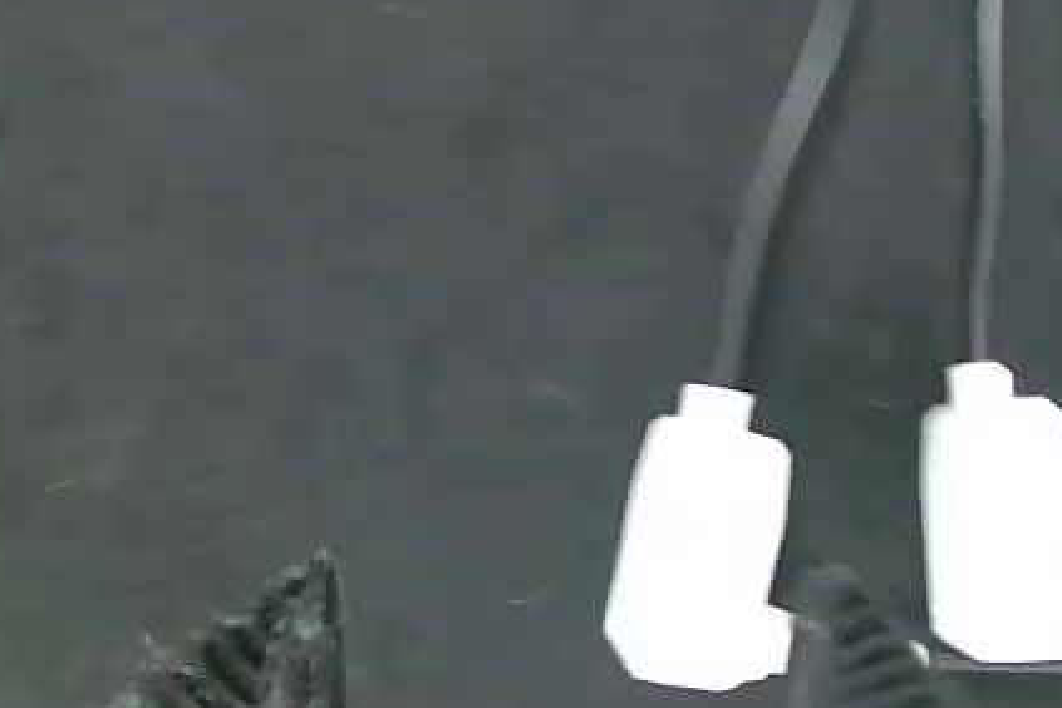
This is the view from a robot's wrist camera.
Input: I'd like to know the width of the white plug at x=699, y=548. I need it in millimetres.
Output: 31
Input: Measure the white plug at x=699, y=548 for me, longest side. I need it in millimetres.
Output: 60
